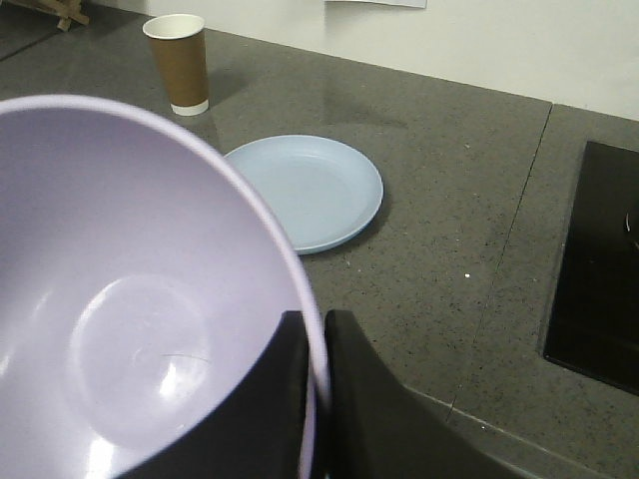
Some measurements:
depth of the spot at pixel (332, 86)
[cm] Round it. 86 cm
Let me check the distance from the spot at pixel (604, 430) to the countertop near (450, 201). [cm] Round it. 30 cm
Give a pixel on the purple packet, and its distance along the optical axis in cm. not in this picture
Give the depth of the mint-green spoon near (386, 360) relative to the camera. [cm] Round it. not in view
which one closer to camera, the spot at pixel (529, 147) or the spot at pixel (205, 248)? the spot at pixel (205, 248)
